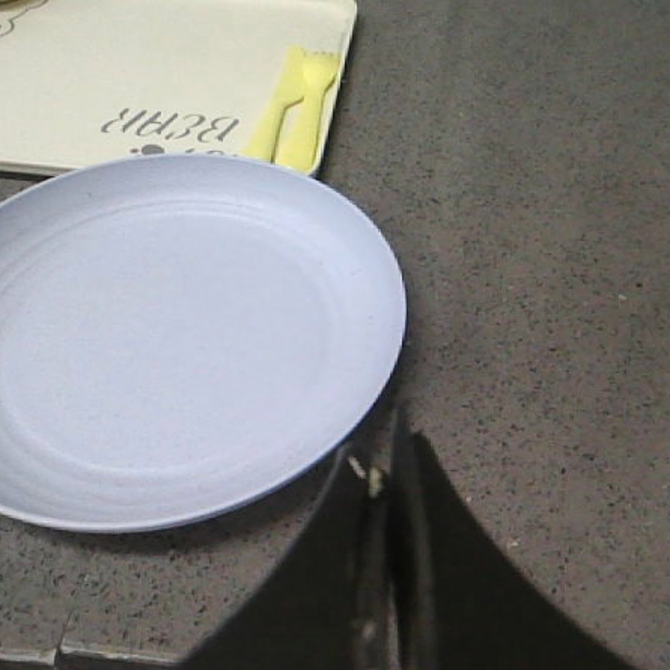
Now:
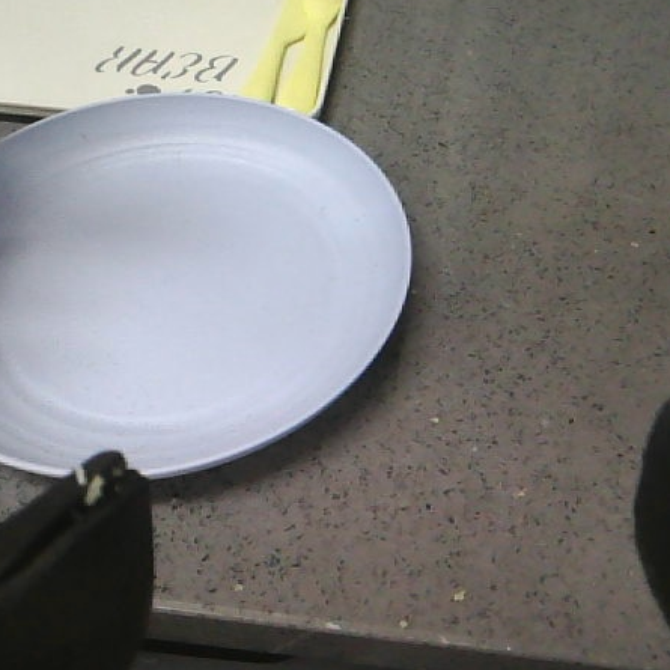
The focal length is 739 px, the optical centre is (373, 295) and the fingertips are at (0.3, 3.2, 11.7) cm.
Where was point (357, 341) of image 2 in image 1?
[353, 392]
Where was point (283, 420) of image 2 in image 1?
[281, 471]
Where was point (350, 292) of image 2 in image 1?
[346, 345]
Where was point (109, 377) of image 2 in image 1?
[110, 429]
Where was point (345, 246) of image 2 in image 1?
[342, 299]
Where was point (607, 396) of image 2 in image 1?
[598, 446]
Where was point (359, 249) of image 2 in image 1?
[355, 302]
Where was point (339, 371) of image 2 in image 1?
[336, 421]
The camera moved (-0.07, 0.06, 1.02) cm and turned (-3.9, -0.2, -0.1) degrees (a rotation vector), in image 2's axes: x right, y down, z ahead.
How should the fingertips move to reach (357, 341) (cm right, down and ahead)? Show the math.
In image 1: (353, 392)
Lens distortion: small
Corrected for the turn = (353, 392) rotated by (3.9, 0.2, 0.1) degrees = (356, 341)
Shift in x = 356 - 357 = -1 px, too small to triangulate
Depth ~ 31.6 cm
Right of the camera = (x - centre x) * depth / focal length = (357 - 373) * 31.6 / 739 = -0.7 cm
Down from the camera = (y - centre y) * depth / focal length = (341 - 295) * 31.6 / 739 = 2.0 cm
Offset = (right, down, depth) - fingertips = (-0.7, 2.0, 31.6) - (0.3, 3.2, 11.7) = (-1.0, -1.2, 19.9) cm
Between the fingers? no
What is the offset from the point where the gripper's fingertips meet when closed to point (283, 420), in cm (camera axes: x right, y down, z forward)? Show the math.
In image 1: (281, 471)
Lens distortion: small
Corrected for the turn = (281, 471) rotated by (3.9, 0.2, 0.1) degrees = (285, 418)
Shift in x = 285 - 283 = 2 px, too small to triangulate
Depth ~ 28.5 cm
Right of the camera = (x - centre x) * depth / focal length = (283 - 373) * 28.5 / 739 = -3.5 cm
Down from the camera = (y - centre y) * depth / focal length = (420 - 295) * 28.5 / 739 = 4.8 cm
Offset = (right, down, depth) - fingertips = (-3.5, 4.8, 28.5) - (0.3, 3.2, 11.7) = (-3.8, 1.6, 16.8) cm
Between the fingers? no
